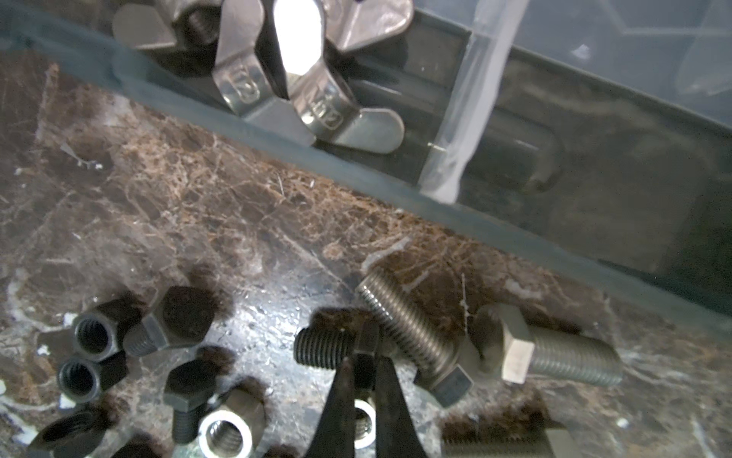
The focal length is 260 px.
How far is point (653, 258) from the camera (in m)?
0.101
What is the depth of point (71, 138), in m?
0.114
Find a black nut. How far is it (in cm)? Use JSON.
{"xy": [103, 325], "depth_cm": 11.6}
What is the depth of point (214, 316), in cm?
11.4
